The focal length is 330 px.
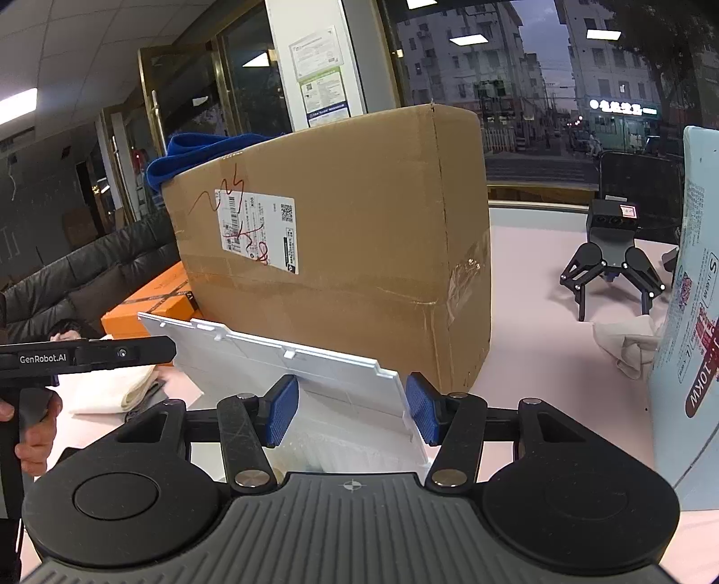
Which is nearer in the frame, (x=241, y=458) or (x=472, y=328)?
(x=241, y=458)

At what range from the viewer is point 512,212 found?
4.844 ft

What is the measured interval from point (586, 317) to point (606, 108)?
10.464 ft

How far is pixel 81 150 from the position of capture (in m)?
3.346

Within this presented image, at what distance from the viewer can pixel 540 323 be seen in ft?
1.379

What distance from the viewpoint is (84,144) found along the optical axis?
327.9 cm

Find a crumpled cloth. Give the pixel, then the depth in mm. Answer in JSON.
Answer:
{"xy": [629, 346], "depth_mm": 306}

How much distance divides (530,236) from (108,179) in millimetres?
4746

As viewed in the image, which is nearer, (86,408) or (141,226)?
(86,408)

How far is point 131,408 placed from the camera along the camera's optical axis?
15.30 inches

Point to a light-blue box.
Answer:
(692, 314)

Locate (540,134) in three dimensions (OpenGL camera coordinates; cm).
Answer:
(176.9, 154.9, -247.9)

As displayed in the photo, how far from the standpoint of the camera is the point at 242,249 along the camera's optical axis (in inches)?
14.27

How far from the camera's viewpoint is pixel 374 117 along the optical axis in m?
0.210

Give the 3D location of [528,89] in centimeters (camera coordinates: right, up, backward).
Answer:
(168.3, 200.4, -236.8)

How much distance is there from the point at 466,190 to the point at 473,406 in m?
0.205

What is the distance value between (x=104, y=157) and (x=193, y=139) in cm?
454.1

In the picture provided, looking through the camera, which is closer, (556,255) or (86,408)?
(86,408)

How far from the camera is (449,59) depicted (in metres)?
2.576
